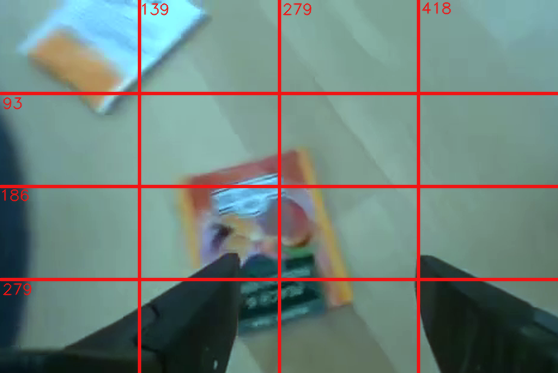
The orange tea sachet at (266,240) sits 17.9 centimetres from the camera.
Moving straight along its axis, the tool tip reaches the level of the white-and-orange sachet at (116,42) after 13.7 centimetres.
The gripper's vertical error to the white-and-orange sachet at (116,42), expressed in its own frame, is 6.9 centimetres up.
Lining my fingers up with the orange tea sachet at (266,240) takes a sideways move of 2.5 centimetres left.
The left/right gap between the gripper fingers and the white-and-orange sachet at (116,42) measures 11.0 centimetres left.
